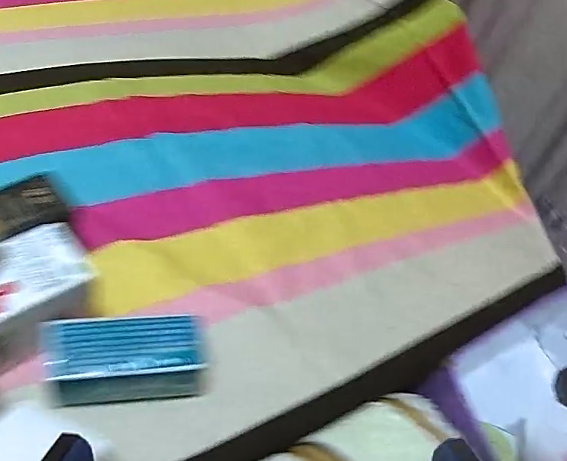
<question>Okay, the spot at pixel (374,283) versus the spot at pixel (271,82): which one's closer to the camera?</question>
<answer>the spot at pixel (374,283)</answer>
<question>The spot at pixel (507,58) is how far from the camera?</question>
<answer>approx. 30.5 in</answer>
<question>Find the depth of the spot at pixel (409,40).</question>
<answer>approx. 20.6 in</answer>
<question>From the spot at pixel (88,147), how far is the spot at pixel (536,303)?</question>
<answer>approx. 14.7 in</answer>
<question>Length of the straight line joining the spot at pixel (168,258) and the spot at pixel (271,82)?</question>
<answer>approx. 12.0 in</answer>
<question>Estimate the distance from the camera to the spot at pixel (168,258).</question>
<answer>approx. 10.5 in</answer>
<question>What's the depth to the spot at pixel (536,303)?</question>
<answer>approx. 13.9 in</answer>
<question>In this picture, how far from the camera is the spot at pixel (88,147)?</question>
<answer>approx. 12.7 in</answer>
